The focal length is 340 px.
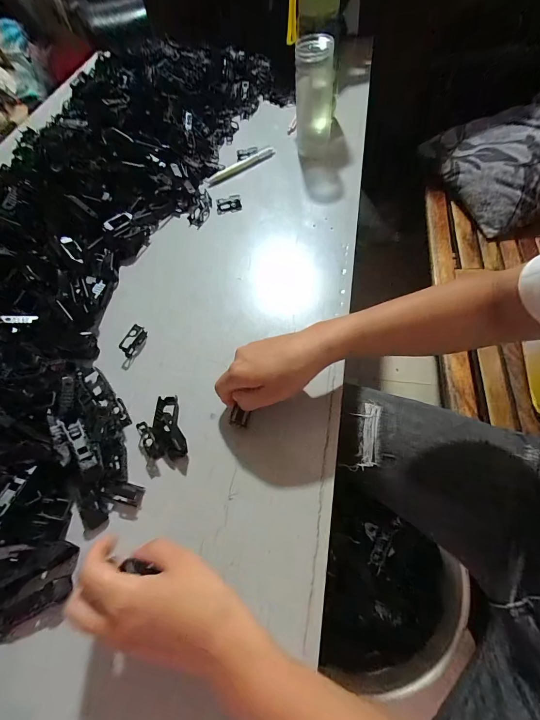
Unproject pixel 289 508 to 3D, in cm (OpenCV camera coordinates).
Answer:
(1.8, 13.9, 31.5)

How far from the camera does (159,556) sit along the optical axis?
257mm

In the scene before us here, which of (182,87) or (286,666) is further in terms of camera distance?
(182,87)

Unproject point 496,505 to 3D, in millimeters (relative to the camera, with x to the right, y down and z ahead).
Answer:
(264, 169, 392)

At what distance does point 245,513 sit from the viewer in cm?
31.6

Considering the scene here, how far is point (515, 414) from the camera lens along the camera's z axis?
23.22 inches

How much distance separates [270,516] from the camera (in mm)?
313

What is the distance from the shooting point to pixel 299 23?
0.554 metres

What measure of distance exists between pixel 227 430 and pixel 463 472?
0.965 feet

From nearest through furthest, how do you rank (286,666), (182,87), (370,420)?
(286,666)
(370,420)
(182,87)

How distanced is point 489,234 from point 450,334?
0.642 m

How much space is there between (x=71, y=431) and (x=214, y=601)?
0.687 feet

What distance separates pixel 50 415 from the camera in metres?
0.344

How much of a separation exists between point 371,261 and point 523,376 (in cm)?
54.5

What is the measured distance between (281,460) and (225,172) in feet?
1.655

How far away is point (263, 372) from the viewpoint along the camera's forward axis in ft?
1.009

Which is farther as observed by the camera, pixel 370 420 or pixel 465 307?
pixel 370 420

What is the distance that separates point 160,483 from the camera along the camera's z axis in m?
0.336

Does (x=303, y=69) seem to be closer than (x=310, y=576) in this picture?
No

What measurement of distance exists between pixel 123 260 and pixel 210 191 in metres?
0.194

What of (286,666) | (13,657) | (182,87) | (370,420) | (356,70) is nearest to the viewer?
(286,666)

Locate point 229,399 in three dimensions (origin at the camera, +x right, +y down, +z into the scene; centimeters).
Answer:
(-4.3, 4.1, 35.0)

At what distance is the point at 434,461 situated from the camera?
0.422m
